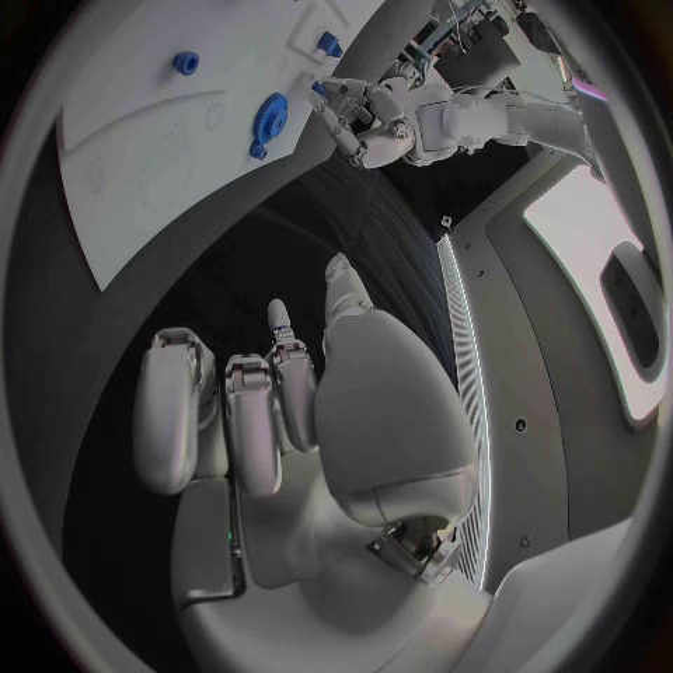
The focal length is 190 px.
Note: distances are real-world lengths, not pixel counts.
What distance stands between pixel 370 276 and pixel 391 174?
70.92 inches

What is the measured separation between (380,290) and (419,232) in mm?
1640

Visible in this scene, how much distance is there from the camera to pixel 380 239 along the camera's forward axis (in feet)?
4.164

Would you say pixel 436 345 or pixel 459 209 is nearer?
pixel 436 345

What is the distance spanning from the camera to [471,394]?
1.386 meters

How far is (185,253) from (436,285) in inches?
87.33

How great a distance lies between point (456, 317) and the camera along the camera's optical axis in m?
1.860

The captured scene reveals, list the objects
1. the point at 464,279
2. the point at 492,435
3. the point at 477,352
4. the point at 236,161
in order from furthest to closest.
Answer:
the point at 464,279 > the point at 477,352 > the point at 492,435 > the point at 236,161

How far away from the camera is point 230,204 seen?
270 millimetres

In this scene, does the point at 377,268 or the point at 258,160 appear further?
the point at 377,268

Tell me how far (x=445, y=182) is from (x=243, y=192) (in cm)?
280.2

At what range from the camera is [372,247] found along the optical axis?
113.9 cm

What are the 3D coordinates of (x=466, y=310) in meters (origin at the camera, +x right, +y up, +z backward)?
(1.496, 0.225, -1.773)

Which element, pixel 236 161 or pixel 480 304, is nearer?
pixel 236 161

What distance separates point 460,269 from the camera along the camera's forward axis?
203.1cm

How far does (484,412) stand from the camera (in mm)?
1235

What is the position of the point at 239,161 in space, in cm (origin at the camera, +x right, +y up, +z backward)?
(-12.8, 19.4, -20.2)

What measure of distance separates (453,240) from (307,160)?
8.867 ft

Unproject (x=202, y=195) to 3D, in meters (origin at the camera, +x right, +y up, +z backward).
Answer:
(-0.161, 0.141, -0.179)

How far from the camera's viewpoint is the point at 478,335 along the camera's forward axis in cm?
155.5

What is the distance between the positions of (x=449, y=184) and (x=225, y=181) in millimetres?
2901

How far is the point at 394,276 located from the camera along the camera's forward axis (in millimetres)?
1234

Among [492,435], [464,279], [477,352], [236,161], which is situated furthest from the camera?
[464,279]
